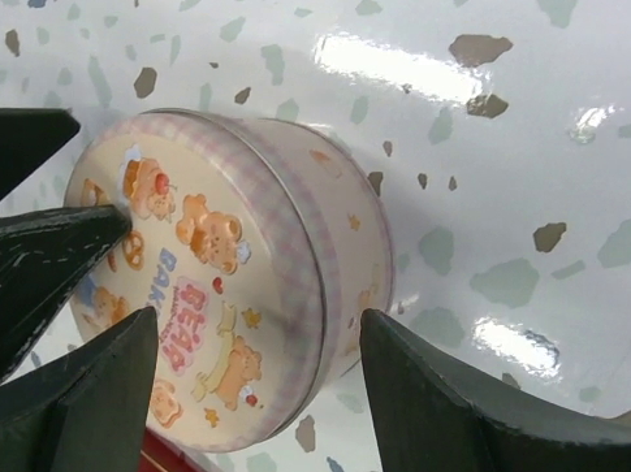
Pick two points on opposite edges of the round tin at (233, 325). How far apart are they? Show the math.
Physical span ≈ 12.0 cm
Endpoints: (221, 118), (241, 447)
Span in the image = √((241 − 221)² + (447 − 118)²) = 330 px
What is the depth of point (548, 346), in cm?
18.9
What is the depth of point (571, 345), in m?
0.184
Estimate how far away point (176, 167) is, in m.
0.175
